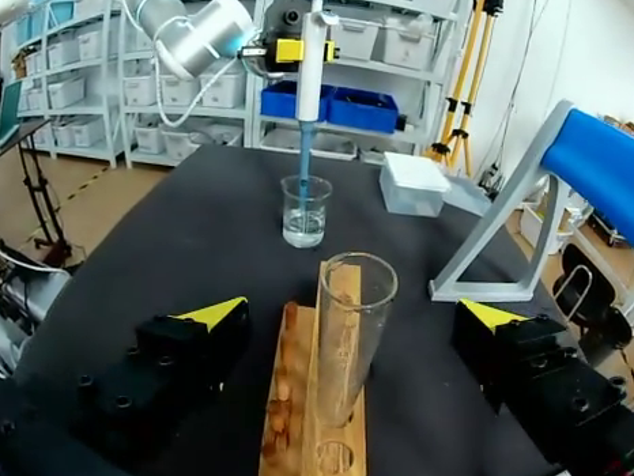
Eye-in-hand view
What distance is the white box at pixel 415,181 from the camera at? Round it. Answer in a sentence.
The distance between the camera and the white box at pixel 415,181 comes out to 0.5 m.
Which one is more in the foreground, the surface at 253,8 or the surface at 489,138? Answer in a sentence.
Looking at the surface at 253,8 and the surface at 489,138, the camera sits closer to the surface at 253,8.
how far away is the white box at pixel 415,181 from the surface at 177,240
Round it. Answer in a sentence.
The vector from the surface at 177,240 to the white box at pixel 415,181 has a length of 0.4 m.
